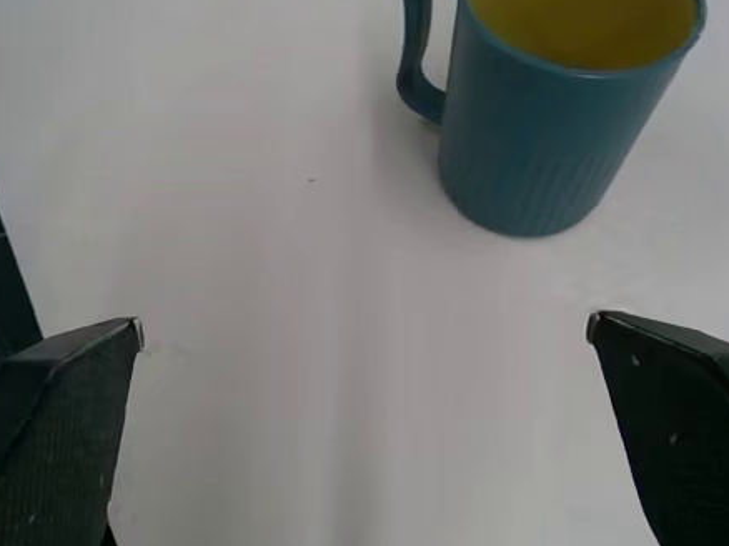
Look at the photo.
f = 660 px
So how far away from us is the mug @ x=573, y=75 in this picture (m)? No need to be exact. Approximately 0.20 meters.
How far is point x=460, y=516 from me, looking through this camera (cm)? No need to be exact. Around 22 centimeters.
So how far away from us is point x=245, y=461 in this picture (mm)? Point x=245, y=461 sits about 226 millimeters away.
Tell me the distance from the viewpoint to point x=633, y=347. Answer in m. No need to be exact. The depth is 0.09 meters.
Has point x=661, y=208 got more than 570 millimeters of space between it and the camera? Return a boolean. false
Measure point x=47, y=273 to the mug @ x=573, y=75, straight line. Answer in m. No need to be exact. Close to 0.21 meters.
